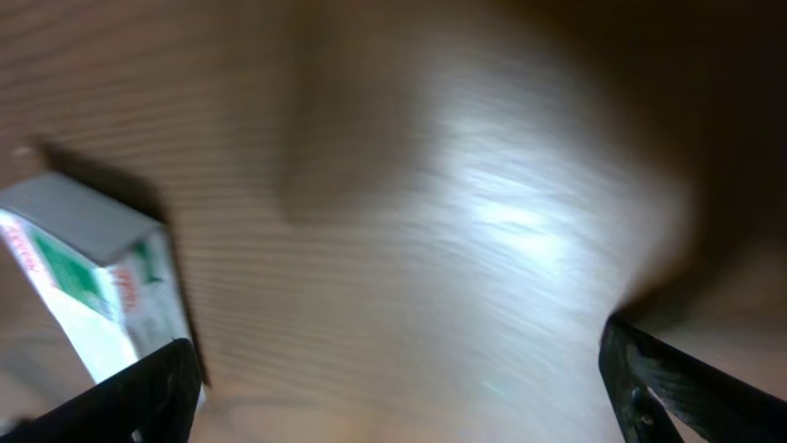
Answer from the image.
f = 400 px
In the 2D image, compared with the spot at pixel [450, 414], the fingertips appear higher.
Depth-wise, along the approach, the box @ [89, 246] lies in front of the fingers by 3 cm.
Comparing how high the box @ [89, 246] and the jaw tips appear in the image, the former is higher.
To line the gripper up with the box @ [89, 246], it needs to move 9 cm to the left.
